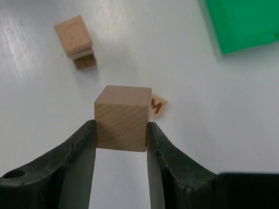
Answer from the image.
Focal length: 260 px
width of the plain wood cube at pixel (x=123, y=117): 3cm.
